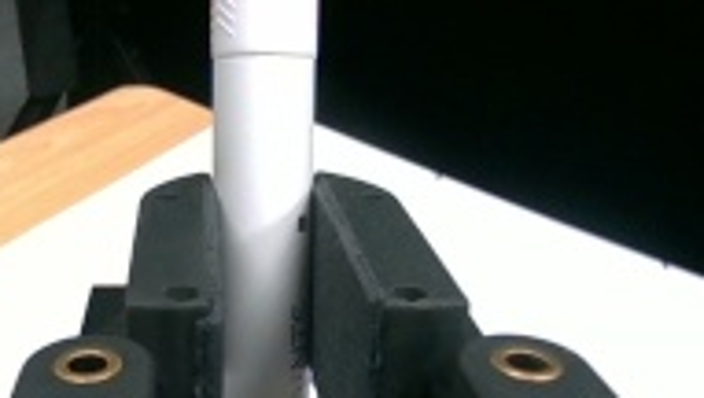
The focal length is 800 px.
Of the white pen at (263,208) and the surface at (38,75), the camera is farther from the surface at (38,75).
From where the picture was taken, the surface at (624,340) is about 386 mm away.
Of the surface at (175,171) and the surface at (455,68), the one in front from the camera's view is the surface at (175,171).
Of the surface at (20,245) and the surface at (226,9), the camera is farther from the surface at (20,245).
